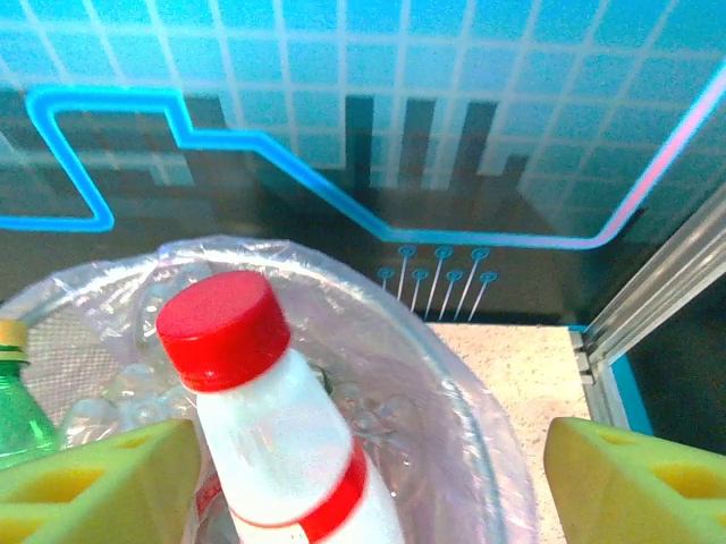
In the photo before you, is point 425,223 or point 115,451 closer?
point 115,451

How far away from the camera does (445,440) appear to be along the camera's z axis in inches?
8.29

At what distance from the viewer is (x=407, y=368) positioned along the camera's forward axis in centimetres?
22.8

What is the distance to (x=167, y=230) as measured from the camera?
1.391 ft

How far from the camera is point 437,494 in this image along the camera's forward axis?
8.25 inches

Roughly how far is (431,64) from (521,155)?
107mm

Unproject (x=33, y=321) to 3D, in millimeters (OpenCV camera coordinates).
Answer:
(-161, 22, 214)

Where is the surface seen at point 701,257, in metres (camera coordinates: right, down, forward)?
(0.299, -0.017, 0.390)

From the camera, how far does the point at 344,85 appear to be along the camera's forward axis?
30.0cm

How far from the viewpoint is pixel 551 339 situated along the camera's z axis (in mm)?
532

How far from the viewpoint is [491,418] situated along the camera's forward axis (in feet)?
0.626

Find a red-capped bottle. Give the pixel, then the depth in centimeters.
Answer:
(266, 419), 10.7 centimeters

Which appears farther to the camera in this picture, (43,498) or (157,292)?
(157,292)

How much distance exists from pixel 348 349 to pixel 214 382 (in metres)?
0.166

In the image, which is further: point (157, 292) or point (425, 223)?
point (425, 223)

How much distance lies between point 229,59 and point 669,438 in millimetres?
533

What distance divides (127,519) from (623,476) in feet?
0.245

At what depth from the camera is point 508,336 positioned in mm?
533
